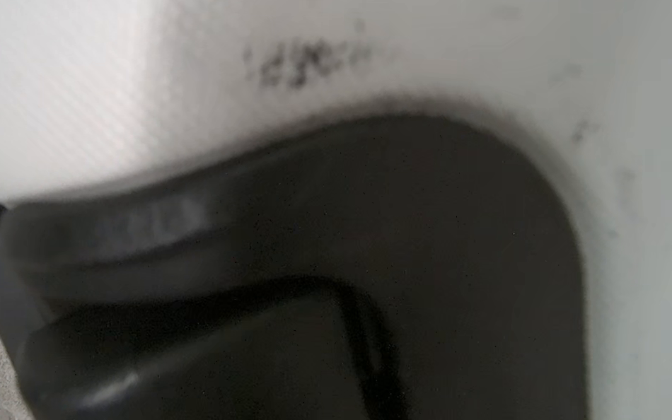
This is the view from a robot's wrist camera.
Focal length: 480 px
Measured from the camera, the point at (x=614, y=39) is 0.064 m away.
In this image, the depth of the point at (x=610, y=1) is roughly 0.063 m.
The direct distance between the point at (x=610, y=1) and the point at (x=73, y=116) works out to 0.061 m.
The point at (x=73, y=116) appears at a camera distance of 0.045 m.
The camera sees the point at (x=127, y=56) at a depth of 0.043 m.
